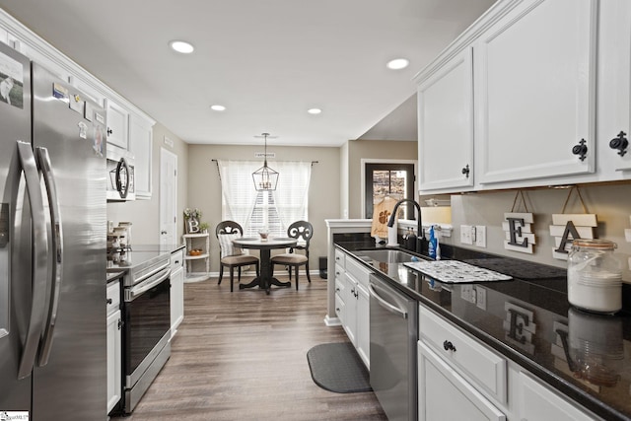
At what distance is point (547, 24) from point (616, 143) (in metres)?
0.51

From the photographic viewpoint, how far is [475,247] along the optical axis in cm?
194

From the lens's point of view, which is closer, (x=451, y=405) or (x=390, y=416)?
(x=451, y=405)

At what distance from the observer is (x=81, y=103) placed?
126 centimetres

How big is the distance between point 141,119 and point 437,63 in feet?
9.39

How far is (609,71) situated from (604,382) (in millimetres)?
816

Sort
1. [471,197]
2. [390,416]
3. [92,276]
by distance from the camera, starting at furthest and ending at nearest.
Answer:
[471,197] → [390,416] → [92,276]

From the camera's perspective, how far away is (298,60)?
98.7 inches

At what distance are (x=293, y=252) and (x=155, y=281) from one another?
12.0 feet

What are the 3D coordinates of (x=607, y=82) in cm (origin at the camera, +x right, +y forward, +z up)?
(83, 89, 36)

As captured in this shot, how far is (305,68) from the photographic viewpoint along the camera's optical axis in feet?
8.71

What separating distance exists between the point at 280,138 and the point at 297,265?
2.18 m

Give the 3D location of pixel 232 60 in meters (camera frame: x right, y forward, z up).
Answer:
(-0.66, 2.51, 1.19)

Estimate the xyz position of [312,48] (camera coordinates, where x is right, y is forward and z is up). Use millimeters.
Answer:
(-25, 2320, 1193)

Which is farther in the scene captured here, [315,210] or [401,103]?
[315,210]

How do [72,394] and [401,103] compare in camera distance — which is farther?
[401,103]

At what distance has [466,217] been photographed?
6.70 feet

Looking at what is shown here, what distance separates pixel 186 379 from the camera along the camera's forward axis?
7.61 ft

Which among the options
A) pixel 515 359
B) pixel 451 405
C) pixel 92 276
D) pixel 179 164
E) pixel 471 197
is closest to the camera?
pixel 515 359

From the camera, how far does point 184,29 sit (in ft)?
6.72

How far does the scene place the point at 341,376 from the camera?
233 centimetres

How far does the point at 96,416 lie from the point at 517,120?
2133 millimetres

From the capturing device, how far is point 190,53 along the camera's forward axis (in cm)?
238
